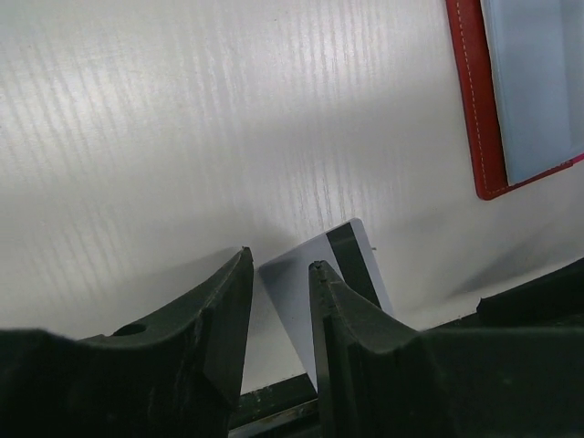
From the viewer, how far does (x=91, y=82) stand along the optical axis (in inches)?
5.03

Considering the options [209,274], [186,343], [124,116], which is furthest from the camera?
[209,274]

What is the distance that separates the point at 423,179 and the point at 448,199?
19mm

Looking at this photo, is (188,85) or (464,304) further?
(464,304)

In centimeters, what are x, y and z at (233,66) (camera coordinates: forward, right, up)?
(13.9, -2.4, 6.2)

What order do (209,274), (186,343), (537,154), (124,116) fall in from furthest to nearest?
(537,154) → (209,274) → (124,116) → (186,343)

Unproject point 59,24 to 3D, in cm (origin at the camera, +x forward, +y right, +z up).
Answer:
(12.1, -8.1, 6.8)

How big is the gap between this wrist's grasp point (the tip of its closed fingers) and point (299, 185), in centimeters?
3.7

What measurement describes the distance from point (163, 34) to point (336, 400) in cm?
13.3

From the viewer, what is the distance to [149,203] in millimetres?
142

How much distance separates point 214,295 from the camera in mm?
102

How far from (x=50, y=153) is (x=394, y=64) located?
143 mm

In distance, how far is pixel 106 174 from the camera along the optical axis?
0.136 metres

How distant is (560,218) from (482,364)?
0.724ft

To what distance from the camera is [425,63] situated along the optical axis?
160 mm

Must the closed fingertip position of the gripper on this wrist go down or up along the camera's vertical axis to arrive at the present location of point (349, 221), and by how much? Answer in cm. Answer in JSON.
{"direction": "up", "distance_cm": 2.0}

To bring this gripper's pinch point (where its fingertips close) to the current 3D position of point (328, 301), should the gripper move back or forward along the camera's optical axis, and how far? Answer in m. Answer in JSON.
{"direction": "back", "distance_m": 0.052}

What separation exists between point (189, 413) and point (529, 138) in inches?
7.53

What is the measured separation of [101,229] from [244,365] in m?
0.089

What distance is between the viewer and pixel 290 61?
145 mm

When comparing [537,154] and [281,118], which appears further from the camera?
[537,154]

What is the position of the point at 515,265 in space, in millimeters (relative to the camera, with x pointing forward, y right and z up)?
(203, 127, -24)

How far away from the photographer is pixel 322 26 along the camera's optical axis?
0.475 feet

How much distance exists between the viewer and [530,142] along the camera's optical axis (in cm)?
17.7

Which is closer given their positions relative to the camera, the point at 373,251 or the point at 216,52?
the point at 216,52

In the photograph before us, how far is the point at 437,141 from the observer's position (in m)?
0.171

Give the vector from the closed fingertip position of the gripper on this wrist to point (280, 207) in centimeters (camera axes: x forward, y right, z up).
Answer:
(0.8, 0.0, 2.6)
